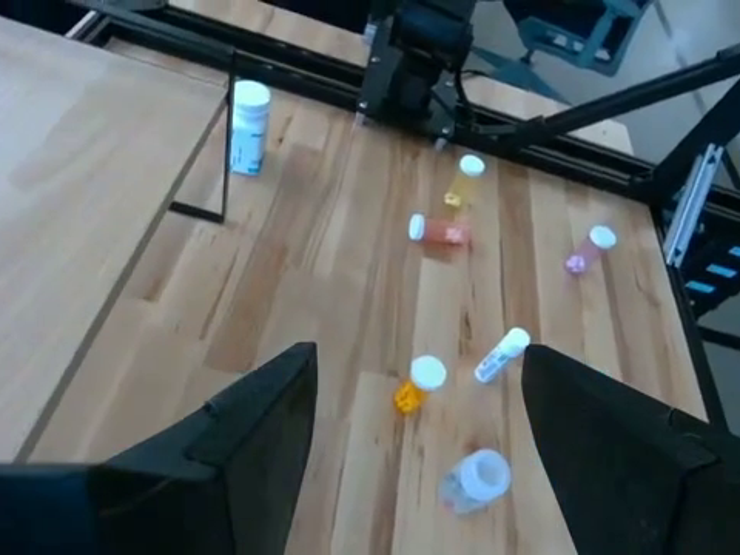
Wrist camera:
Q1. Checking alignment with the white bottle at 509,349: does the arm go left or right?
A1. right

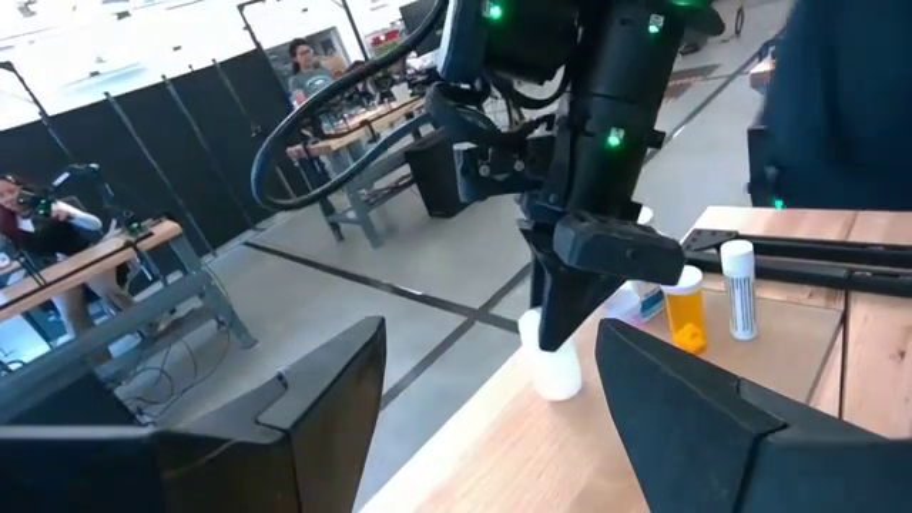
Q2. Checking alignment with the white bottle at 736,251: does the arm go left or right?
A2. right

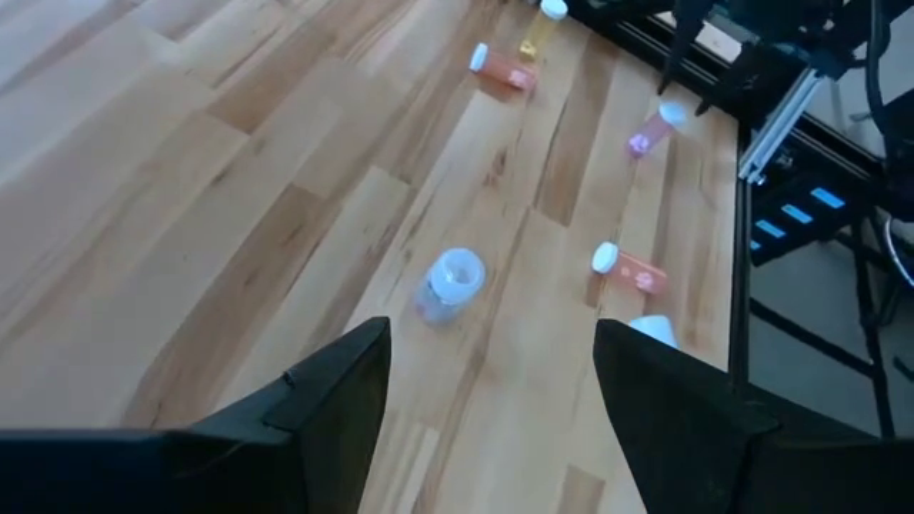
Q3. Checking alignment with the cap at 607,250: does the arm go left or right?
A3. right

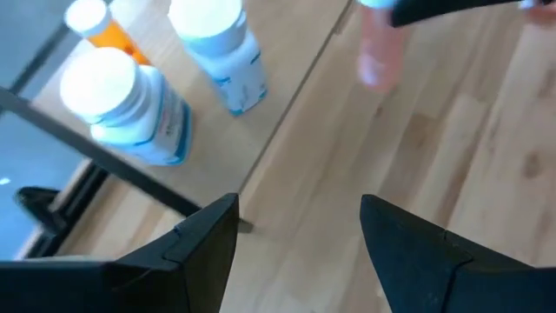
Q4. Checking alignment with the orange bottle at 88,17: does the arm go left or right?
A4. left

